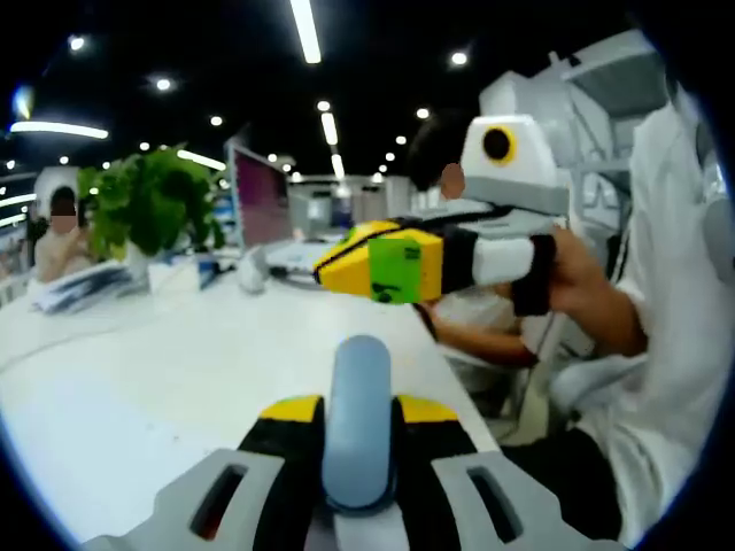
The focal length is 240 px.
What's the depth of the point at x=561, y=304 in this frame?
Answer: around 149 mm
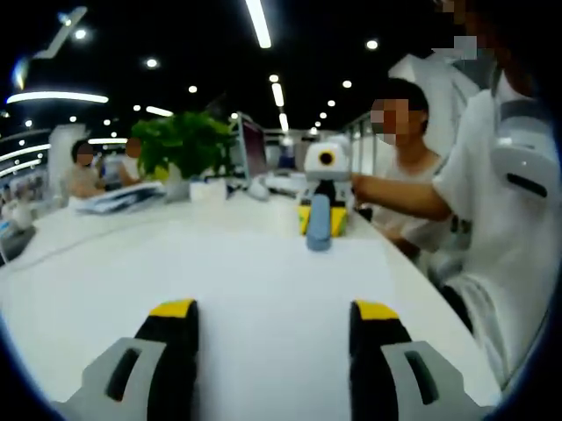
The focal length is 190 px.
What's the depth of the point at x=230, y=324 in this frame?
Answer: around 105 mm
